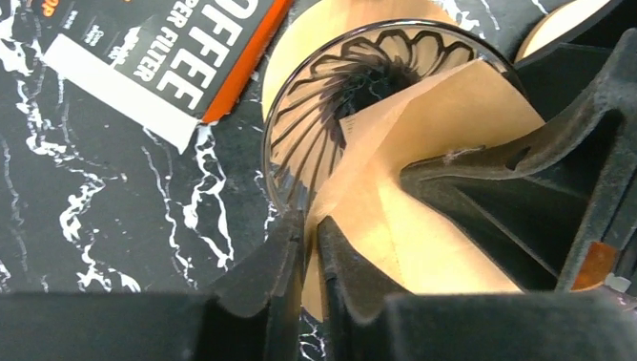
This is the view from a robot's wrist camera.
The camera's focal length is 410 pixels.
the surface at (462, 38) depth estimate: 15.0 centimetres
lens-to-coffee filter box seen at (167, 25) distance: 26.2 centimetres
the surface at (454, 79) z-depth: 13.5 centimetres
